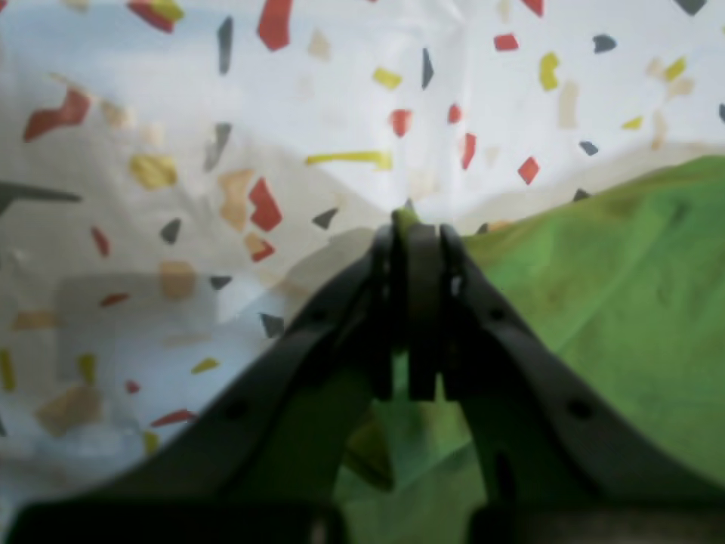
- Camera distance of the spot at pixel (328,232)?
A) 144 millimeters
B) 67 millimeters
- A
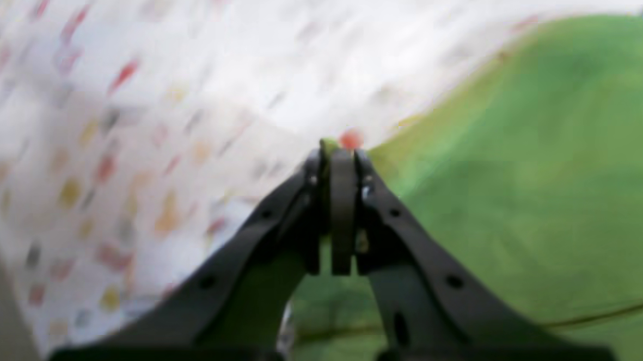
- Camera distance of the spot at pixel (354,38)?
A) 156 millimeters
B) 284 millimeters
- A
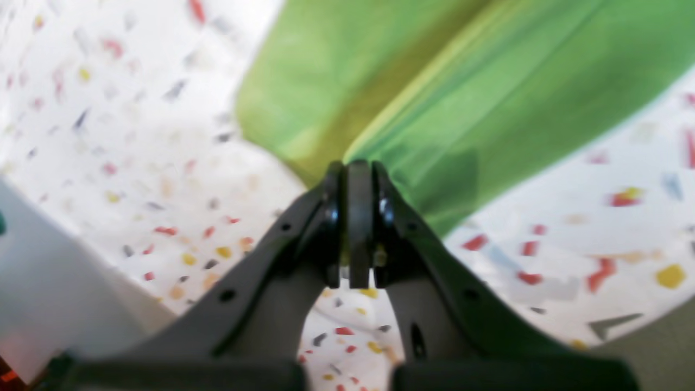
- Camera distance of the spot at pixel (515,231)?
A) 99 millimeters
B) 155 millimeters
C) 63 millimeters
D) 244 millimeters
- B
